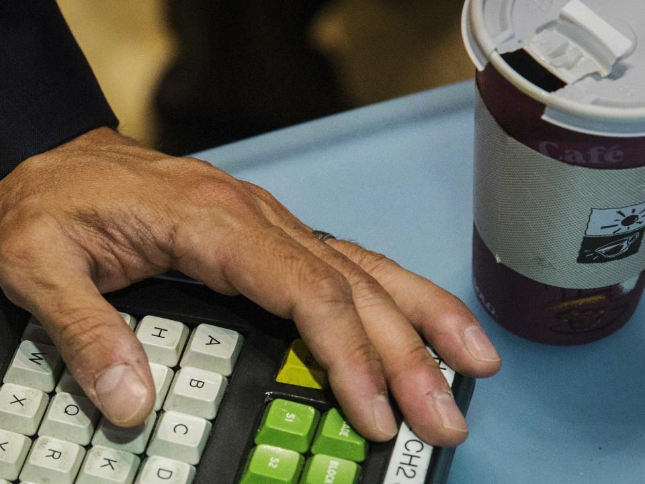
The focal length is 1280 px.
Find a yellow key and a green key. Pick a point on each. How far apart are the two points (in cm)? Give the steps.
Yellow key: pixel (302, 368), depth ≈ 37.2 cm
Green key: pixel (288, 425), depth ≈ 35.6 cm
Offset in the image plane ≈ 1.5 cm
Depth offset = 37.2 - 35.6 = 1.6 cm
Distance = √(offset in the image plane² + depth offset²) = √(1.5² + 1.6²) = 2.2 cm
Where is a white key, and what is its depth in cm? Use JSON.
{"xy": [180, 437], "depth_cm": 35.8}
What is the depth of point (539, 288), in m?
0.37
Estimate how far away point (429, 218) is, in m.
0.44
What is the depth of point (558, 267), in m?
0.36
